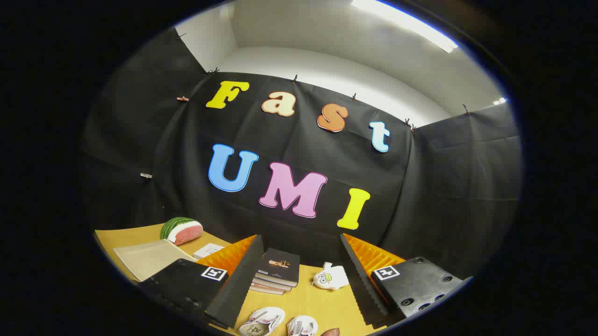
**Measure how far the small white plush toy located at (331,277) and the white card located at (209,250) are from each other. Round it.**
57 cm.

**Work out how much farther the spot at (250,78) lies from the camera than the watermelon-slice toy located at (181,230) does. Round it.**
52 cm.

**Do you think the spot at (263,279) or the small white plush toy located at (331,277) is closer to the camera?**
The spot at (263,279).

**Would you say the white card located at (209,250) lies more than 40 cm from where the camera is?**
Yes.

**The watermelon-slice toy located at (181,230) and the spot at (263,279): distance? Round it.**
46 cm.

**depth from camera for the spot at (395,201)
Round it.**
100 cm.

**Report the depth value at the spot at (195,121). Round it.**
93 cm.

